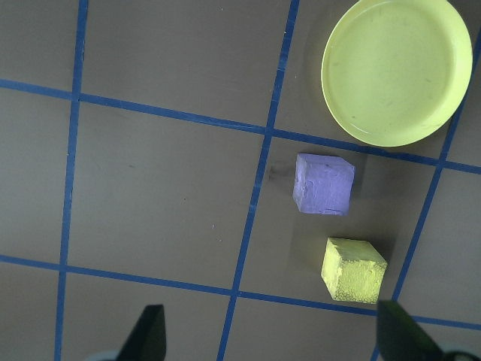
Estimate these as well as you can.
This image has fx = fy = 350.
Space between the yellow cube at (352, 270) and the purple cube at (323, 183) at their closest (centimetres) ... 6 centimeters
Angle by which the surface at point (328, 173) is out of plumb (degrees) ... 89 deg
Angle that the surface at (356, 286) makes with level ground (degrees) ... 1 deg
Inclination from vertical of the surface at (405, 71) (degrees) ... 89 deg
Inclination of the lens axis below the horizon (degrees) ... 75 deg
